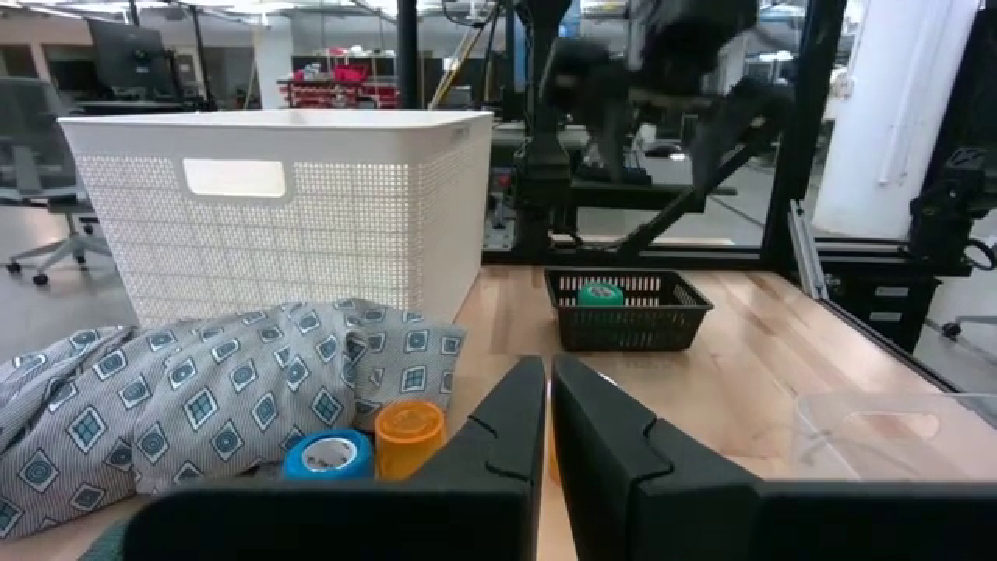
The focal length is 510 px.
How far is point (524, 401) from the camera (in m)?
0.080
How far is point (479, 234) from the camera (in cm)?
68.9
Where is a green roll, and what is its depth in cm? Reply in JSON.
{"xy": [600, 292], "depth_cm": 52.3}
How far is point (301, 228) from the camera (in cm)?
39.3
